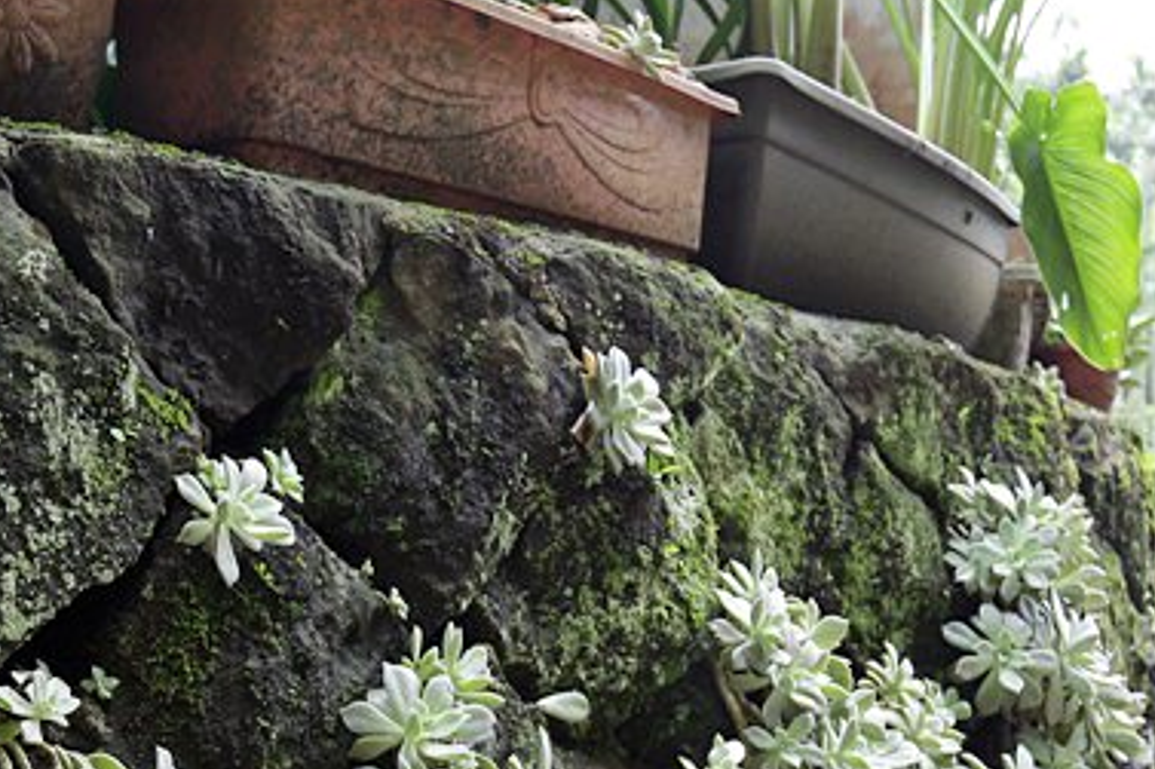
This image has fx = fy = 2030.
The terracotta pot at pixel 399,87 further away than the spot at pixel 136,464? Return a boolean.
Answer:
true
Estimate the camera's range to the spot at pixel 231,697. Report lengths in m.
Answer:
About 1.214 meters from the camera.
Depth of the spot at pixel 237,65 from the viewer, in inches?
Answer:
51.9 inches, roughly.
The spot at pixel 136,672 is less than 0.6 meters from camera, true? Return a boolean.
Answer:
false
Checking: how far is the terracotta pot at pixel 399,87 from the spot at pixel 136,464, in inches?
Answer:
That's roughly 14.3 inches.
